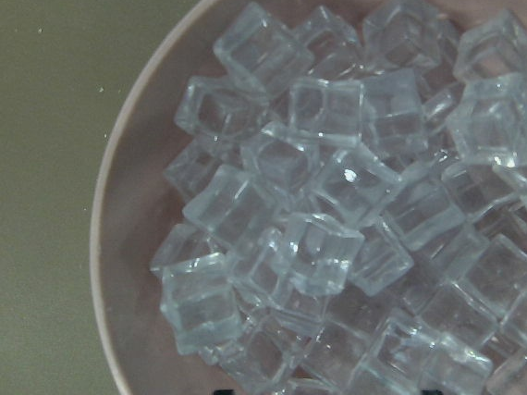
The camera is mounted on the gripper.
> Width across the ice at (262, 55), please. Round it. Reply in plain English.
My estimate is 3 cm.
> How far back from the lens is the ice at (262, 55)? Round it. Reply in plain English.
14 cm or so.
